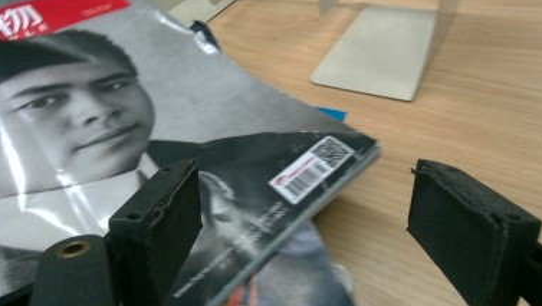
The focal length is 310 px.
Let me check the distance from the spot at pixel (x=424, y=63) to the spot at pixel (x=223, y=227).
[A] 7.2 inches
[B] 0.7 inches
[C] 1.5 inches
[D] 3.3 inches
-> A
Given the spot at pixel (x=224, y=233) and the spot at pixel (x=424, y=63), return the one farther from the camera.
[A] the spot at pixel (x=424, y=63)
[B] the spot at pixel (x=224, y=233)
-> A
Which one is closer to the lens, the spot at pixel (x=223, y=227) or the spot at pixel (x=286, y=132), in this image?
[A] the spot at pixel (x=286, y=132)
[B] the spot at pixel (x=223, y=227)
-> B
